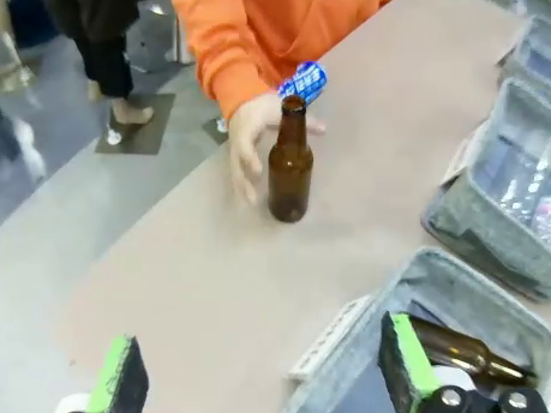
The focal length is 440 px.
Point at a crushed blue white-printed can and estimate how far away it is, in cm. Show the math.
Pixel: (306, 83)
Opposite edges: (294, 75), (316, 96)
Size in the image = sqrt((316 - 294)^2 + (96 - 75)^2) = 30 px
Actual size ≈ 4.9 cm
Distance = focal length * actual size / size in the image = 440 * 4.9 / 30 = 71.9 cm
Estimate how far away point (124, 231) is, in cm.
161.5
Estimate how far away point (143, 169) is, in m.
1.775
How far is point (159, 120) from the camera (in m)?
1.921
